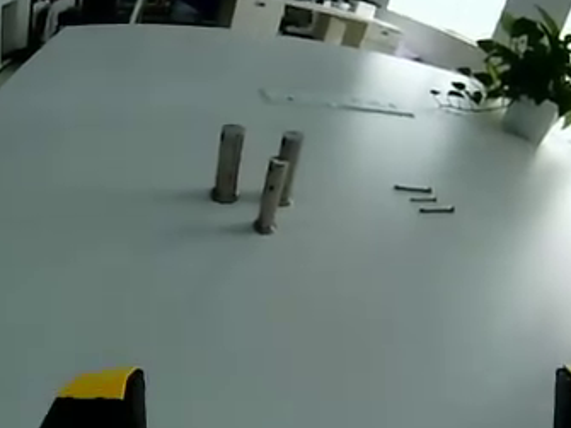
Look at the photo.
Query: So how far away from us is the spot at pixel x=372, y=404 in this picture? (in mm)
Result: That's 184 mm.
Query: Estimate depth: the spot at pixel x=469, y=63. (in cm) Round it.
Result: The depth is 271 cm.
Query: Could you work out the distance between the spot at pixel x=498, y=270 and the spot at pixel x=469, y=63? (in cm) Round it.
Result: They're about 311 cm apart.
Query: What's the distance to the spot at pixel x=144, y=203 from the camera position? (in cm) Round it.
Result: That's 29 cm.
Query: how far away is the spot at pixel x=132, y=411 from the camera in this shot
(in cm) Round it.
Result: Looks like 8 cm.
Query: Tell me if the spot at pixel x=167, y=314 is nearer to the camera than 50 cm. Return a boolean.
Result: true
